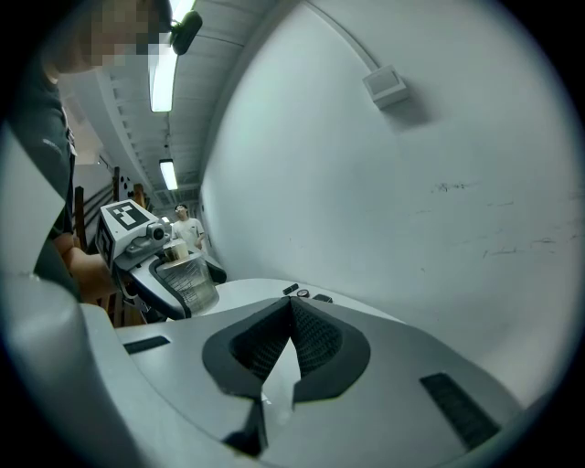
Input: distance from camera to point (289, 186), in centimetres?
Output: Close to 57.3 centimetres.
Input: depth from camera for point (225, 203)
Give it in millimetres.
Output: Point (225, 203) sits about 1375 millimetres away.
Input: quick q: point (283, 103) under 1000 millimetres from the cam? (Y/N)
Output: Y
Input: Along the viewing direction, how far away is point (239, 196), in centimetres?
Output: Close to 100.7 centimetres.
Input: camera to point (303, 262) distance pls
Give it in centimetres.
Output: Point (303, 262) sits about 61.6 centimetres away.
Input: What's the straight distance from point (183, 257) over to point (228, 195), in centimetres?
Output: It's about 126.1 centimetres.
